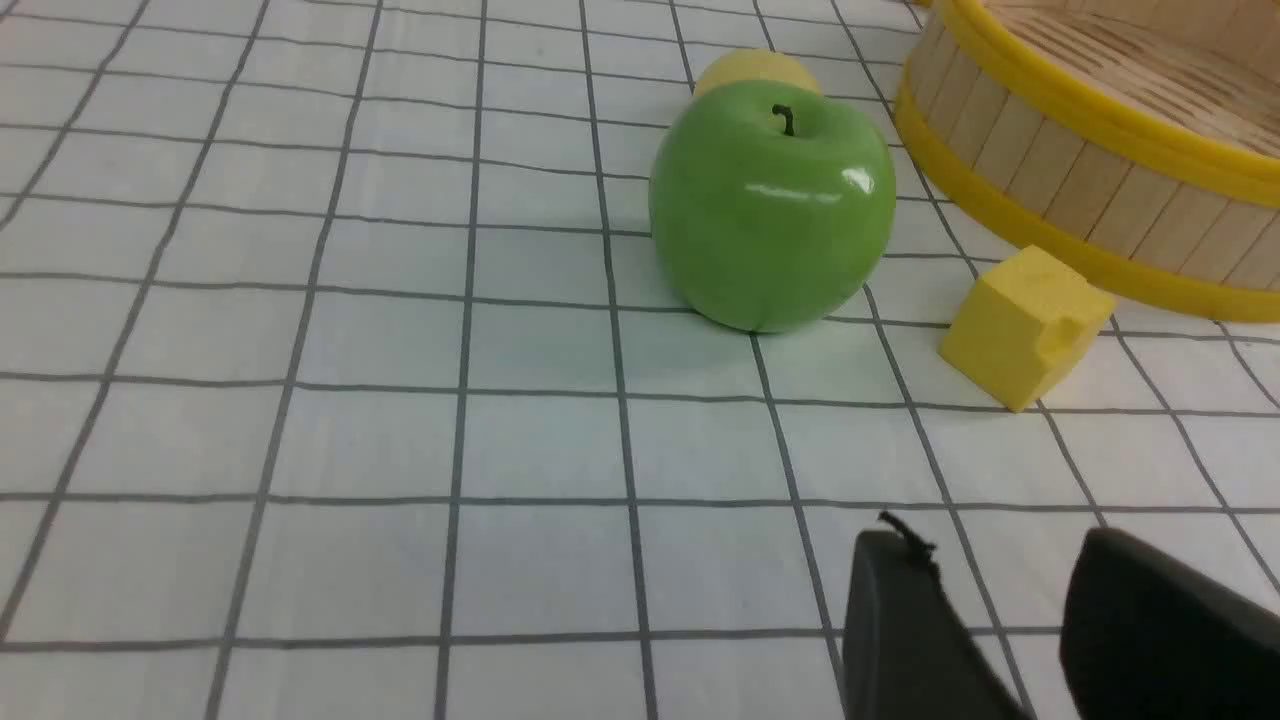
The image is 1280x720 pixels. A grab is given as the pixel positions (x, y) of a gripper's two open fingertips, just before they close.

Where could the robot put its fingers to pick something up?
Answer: [[650, 150], [894, 265]]

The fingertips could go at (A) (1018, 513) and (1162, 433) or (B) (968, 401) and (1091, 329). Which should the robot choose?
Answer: B

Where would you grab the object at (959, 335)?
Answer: [[937, 291], [1094, 413]]

